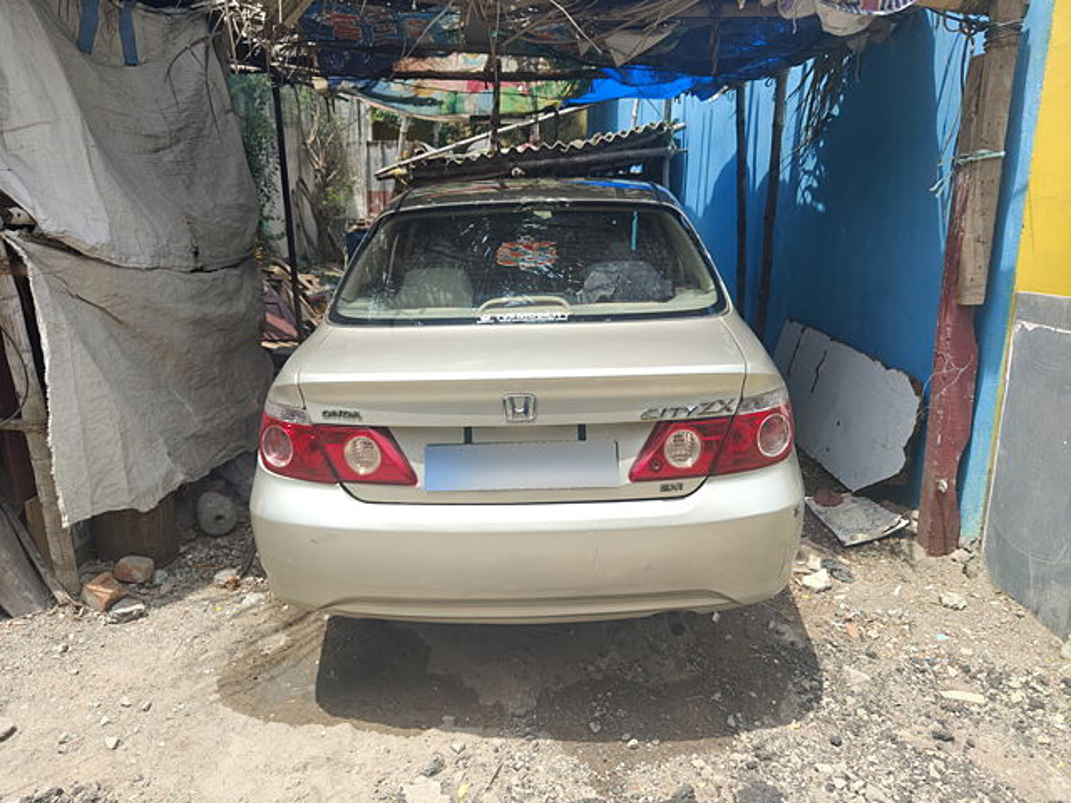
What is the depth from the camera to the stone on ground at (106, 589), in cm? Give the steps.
Edges: (86, 605), (116, 579)
Actual size across the view ≈ 17.6 cm
Size in the image = √((116 - 86)² + (605 - 579)²) = 40 px
Focal length ≈ 760 px
Depth = focal length · actual size / size in the image = 760 · 17.6 / 40 = 334.4 cm
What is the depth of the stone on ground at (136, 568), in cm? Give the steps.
Edges: (112, 570), (155, 570)
Actual size across the view ≈ 19.6 cm
Size in the image = 155 - 112 = 43 px
Depth = focal length · actual size / size in the image = 760 · 19.6 / 43 = 346.4 cm
